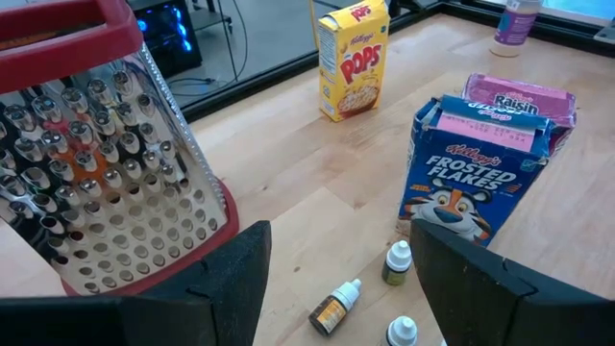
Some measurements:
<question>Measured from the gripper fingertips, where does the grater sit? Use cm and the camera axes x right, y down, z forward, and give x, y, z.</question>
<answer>(-13.9, 0.1, 9.8)</answer>
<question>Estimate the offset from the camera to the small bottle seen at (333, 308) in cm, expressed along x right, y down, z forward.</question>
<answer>(1.7, 9.4, 22.2)</answer>
